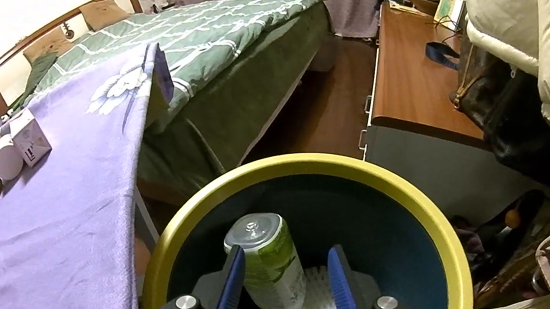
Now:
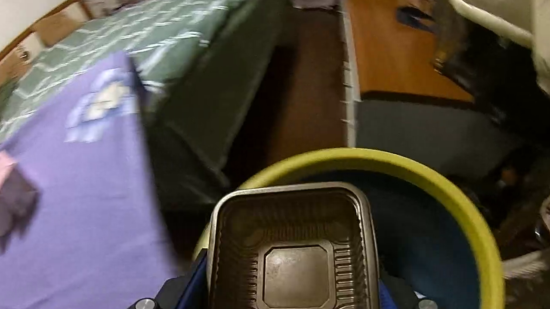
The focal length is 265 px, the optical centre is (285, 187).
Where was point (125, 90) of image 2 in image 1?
[145, 76]
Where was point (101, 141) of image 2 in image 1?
[111, 115]
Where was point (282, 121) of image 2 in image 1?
[304, 143]
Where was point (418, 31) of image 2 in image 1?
[444, 67]
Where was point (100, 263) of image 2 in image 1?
[78, 209]
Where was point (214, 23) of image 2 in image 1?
[249, 35]
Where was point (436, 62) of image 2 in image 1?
[455, 98]
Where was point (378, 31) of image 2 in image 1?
[405, 63]
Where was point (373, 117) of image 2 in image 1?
[384, 144]
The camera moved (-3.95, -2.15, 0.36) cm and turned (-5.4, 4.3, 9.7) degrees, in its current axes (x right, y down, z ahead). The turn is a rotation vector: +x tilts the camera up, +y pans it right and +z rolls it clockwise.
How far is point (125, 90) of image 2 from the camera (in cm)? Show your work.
In image 1: (145, 76)
Lens distortion: too large to triangulate
Depth ~ 25.4 cm
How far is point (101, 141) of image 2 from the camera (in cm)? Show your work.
In image 1: (111, 115)
Lens distortion: too large to triangulate
Depth ~ 21.1 cm
